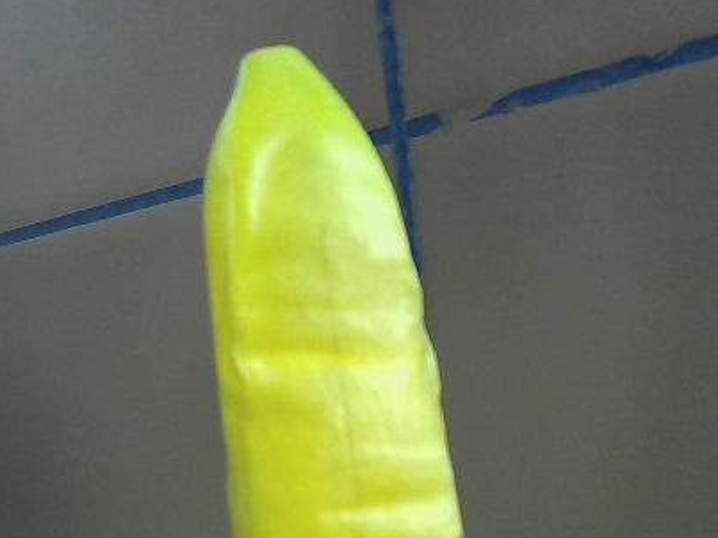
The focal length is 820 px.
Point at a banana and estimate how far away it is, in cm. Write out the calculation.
Pixel: (346, 528)
Edge pixels: (223, 420), (439, 396)
Size in the image = sqrt((439 - 223)^2 + (420 - 396)^2) = 217 px
Actual size ≈ 3.3 cm
Distance from the camera = focal length * actual size / size in the image = 820 * 3.3 / 217 = 12.5 cm
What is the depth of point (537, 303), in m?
0.401
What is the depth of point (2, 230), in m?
0.618
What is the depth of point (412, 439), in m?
0.121
